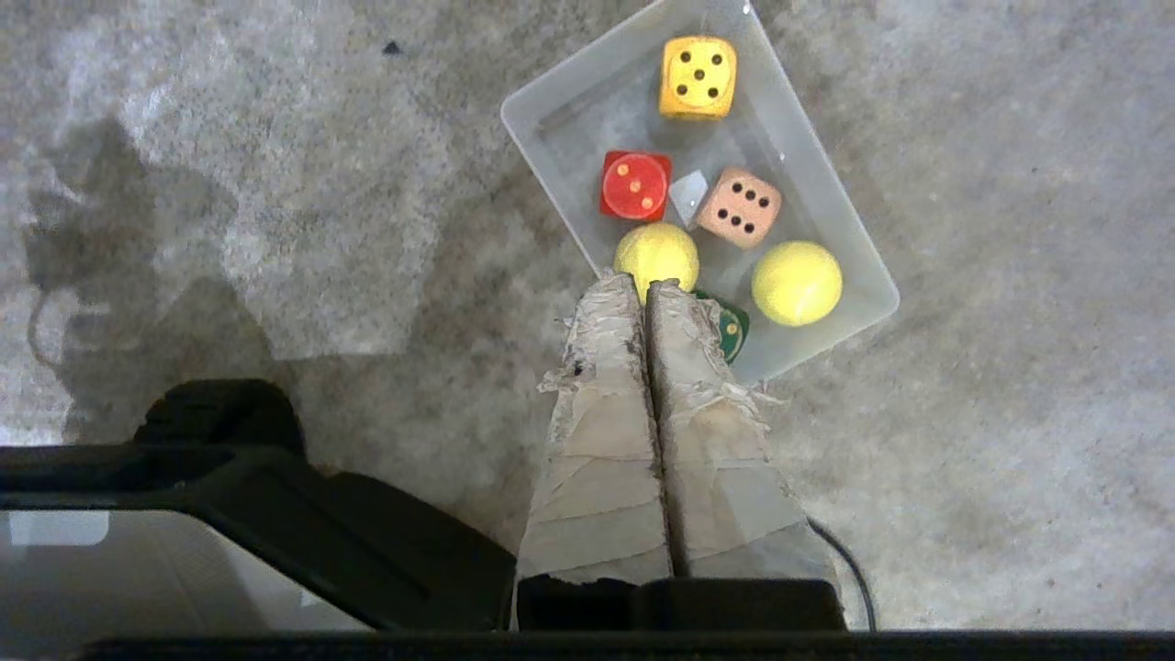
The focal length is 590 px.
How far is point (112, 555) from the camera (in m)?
0.294
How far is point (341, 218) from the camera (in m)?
0.505
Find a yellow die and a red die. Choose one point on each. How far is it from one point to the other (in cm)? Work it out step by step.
Yellow die: pixel (699, 61), depth: about 41.4 cm
Red die: pixel (634, 189), depth: about 43.5 cm
Difference in the image plane: about 9.7 cm
Depth difference = 43.5 - 41.4 = 2.1 cm
Total distance = sqrt(difference in the image plane^2 + depth difference^2) = sqrt(9.7^2 + 2.1^2) = 9.9 cm
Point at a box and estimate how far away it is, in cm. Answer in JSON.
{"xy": [581, 113], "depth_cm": 47.5}
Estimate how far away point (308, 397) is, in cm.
54.4
